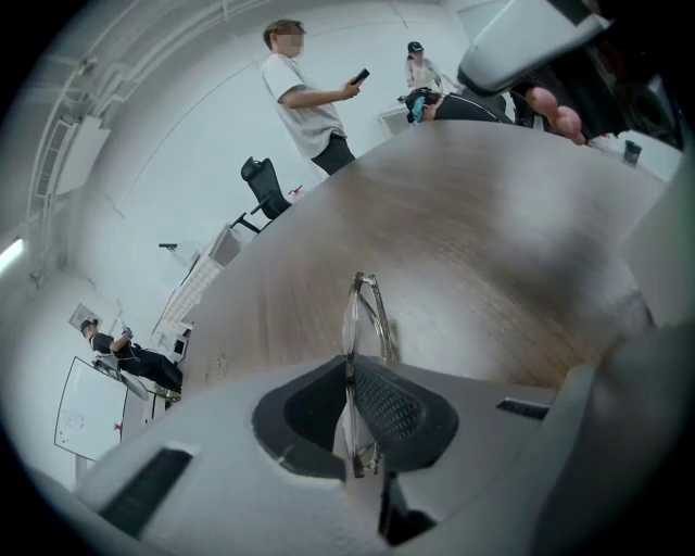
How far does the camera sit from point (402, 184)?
Looking through the camera, point (402, 184) is about 28.8 cm away.

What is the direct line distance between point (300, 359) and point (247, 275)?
The actual distance between point (300, 359) and point (247, 275) is close to 30.9 cm.

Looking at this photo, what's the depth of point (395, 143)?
Along the camera's viewing axis, point (395, 143) is 45.7 cm out.

